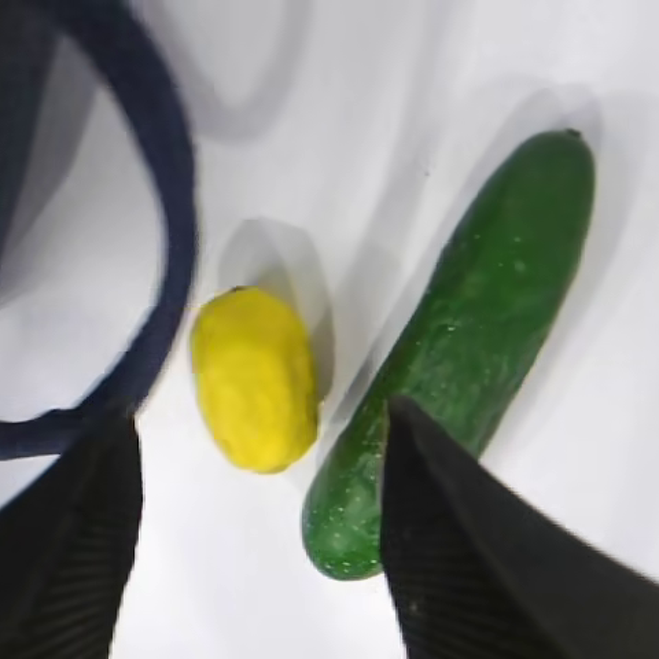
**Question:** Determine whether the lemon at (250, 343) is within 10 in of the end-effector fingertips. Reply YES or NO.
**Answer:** YES

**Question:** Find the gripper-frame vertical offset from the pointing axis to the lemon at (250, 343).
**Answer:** 2.0 in down

